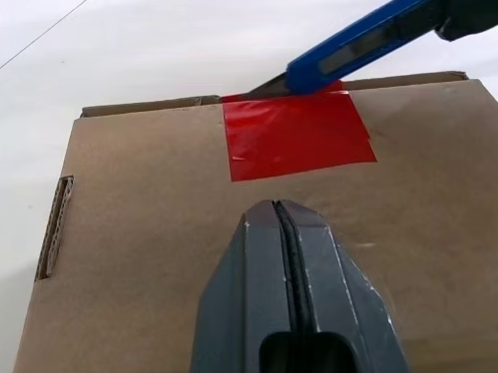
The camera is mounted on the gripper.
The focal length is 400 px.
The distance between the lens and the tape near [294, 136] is 13 centimetres.
